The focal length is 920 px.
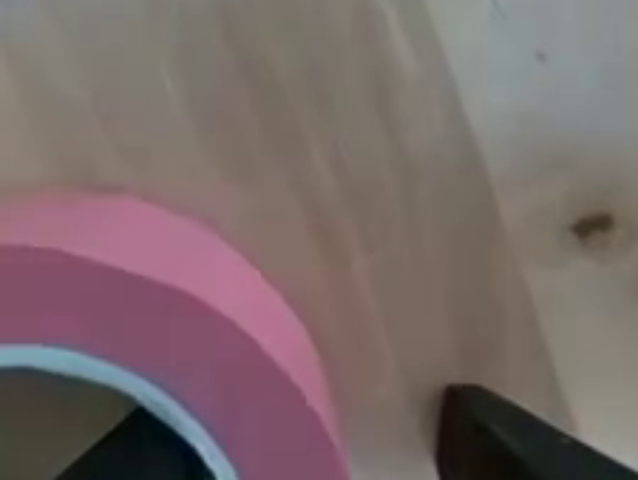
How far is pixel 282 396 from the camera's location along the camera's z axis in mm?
85

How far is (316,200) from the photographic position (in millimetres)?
100

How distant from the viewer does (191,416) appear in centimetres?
8.5

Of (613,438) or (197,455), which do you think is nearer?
(197,455)

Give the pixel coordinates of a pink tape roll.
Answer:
[35,467]

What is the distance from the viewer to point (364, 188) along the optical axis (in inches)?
3.94

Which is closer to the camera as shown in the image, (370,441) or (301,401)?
(301,401)

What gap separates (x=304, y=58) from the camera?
96mm

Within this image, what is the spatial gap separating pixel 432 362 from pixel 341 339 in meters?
0.011

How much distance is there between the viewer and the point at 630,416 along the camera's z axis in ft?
0.358

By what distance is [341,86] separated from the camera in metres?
0.097

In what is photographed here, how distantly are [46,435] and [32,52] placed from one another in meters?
0.044

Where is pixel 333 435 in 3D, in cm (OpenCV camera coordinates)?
(0.1, 1.9, 8.7)

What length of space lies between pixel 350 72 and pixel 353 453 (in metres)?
0.044

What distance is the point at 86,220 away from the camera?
0.297ft

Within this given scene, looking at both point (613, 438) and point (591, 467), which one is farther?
point (613, 438)

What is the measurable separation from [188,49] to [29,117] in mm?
18

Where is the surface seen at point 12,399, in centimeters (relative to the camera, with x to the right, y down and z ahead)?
(-3.5, 1.8, 10.4)
